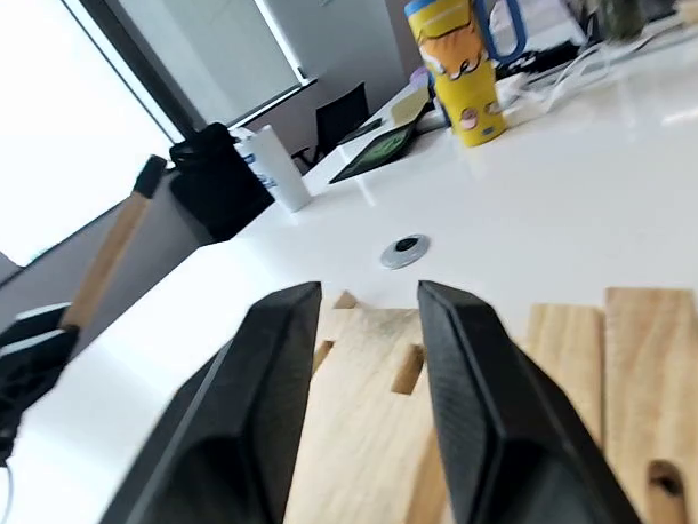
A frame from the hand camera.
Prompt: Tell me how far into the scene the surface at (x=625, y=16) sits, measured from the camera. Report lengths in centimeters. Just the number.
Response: 55.1

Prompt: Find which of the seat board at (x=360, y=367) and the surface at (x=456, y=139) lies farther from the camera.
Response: surface at (x=456, y=139)

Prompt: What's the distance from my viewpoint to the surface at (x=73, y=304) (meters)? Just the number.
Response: 0.217

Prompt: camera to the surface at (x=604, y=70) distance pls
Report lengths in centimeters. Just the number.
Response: 50.6

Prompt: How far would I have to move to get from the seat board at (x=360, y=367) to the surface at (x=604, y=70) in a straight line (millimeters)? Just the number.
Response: 578

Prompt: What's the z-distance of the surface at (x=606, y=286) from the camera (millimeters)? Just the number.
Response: 204

